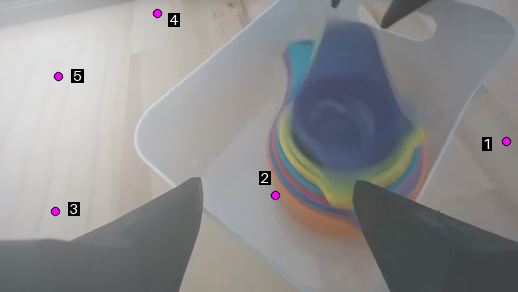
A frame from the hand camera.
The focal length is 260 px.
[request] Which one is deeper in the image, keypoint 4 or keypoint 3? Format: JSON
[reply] {"result": "keypoint 4"}
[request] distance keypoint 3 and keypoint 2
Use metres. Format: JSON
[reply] {"result_m": 0.173}
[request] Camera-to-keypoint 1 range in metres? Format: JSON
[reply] {"result_m": 0.203}
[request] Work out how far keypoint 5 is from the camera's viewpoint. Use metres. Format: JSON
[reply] {"result_m": 0.292}
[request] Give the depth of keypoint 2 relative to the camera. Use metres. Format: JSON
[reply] {"result_m": 0.194}
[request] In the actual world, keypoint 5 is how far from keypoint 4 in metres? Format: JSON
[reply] {"result_m": 0.144}
